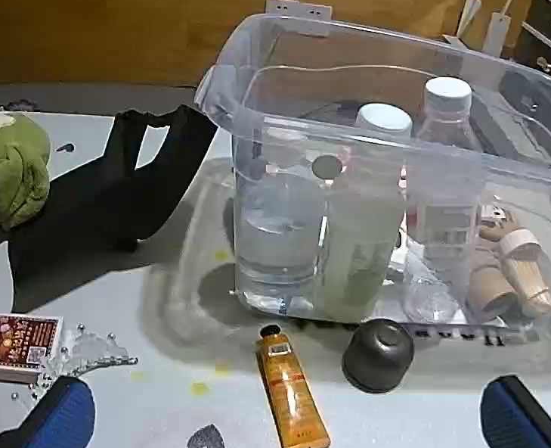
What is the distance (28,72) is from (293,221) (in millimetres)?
1220

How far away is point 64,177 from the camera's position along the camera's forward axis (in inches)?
18.82

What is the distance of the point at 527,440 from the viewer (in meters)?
0.08

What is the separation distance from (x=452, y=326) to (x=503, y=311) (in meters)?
0.05

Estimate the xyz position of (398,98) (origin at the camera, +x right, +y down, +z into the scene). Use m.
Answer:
(0.139, -0.143, 0.502)

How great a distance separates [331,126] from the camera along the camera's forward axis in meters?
0.27

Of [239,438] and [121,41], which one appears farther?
[121,41]

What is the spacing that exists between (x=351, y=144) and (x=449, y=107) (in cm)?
7.3

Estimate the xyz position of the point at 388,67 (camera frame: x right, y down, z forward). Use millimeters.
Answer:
(123, -173, 481)

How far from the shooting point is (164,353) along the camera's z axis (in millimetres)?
373

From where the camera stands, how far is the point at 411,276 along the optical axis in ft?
1.21

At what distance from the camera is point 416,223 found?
327 millimetres

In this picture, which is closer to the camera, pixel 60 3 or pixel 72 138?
pixel 72 138

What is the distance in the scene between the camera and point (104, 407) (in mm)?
326

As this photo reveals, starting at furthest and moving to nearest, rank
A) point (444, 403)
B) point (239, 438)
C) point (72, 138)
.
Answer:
point (72, 138), point (444, 403), point (239, 438)

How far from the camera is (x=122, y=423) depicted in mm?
318

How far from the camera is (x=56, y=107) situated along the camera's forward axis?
1089 mm

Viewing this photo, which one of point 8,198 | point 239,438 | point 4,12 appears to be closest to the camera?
point 239,438

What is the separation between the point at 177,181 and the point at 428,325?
0.882 ft

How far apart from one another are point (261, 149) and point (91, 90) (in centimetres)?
106.2

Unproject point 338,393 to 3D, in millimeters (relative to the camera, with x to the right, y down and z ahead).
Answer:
(52, 139, 363)

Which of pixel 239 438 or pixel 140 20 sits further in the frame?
pixel 140 20

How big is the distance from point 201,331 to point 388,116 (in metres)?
0.24
